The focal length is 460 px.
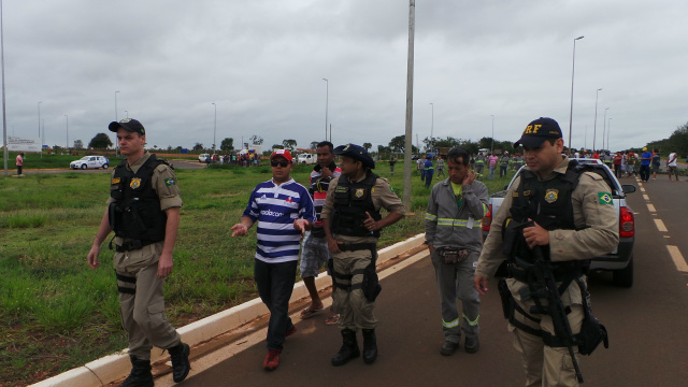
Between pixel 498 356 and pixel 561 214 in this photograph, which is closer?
pixel 561 214

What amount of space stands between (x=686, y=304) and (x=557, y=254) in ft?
12.6

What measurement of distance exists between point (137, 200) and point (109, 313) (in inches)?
61.8

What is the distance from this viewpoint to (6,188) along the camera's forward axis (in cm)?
1869

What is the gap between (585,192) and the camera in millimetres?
2326

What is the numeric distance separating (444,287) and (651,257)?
5.01 metres

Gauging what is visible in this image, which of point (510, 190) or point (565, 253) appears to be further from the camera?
point (510, 190)

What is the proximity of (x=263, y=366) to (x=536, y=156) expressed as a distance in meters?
2.50

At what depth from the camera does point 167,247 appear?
10.3 ft

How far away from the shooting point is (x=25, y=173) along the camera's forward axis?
33750 mm

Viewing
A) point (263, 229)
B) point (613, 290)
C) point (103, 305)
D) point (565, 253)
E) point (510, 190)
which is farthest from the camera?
point (613, 290)

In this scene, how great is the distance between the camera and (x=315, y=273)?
4.68 m

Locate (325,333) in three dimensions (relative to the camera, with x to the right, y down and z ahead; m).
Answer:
(-0.17, 1.29, 4.28)

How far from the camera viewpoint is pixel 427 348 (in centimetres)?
393

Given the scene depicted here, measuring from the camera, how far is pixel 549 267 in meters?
2.35

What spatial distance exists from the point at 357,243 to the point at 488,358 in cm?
140

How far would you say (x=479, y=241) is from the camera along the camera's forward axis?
3.85m

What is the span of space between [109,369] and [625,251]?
5.09 meters

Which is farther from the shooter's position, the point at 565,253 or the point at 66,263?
the point at 66,263

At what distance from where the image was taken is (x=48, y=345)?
3.66 m

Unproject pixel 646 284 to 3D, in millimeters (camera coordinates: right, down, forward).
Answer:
(3719, 1116, 5695)

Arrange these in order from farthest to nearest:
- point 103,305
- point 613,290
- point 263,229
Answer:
point 613,290
point 103,305
point 263,229

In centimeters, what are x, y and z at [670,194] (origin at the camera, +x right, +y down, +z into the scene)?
(1158, 2, 1645)
